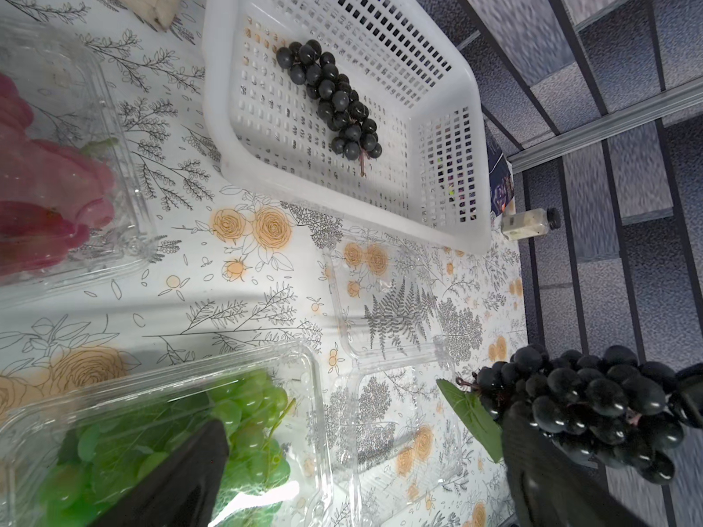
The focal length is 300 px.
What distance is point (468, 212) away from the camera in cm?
39.5

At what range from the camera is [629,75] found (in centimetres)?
54.6

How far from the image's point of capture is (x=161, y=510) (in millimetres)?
68

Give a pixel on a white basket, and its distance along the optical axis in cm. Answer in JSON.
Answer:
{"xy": [450, 137], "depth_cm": 42.9}

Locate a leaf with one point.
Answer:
[468,409]

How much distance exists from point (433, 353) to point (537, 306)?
447mm

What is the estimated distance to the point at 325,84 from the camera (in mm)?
314

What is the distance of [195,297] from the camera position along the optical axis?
0.246 m

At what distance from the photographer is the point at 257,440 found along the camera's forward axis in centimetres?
19.6

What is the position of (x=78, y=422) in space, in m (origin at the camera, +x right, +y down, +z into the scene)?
(-0.162, 0.088, 0.182)

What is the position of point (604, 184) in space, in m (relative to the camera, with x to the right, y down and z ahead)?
(0.572, -0.167, 0.651)

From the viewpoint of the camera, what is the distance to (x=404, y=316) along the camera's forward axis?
0.406 metres

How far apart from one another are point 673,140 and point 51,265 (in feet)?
3.055

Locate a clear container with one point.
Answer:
(127, 190)

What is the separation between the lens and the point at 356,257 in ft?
1.199

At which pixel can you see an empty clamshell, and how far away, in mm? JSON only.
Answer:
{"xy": [390, 315], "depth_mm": 388}

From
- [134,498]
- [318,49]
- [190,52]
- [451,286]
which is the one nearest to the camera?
[134,498]

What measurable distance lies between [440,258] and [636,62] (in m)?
0.501

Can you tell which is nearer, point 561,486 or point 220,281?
point 561,486

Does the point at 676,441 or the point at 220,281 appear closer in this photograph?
the point at 676,441

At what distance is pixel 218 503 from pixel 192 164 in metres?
0.233
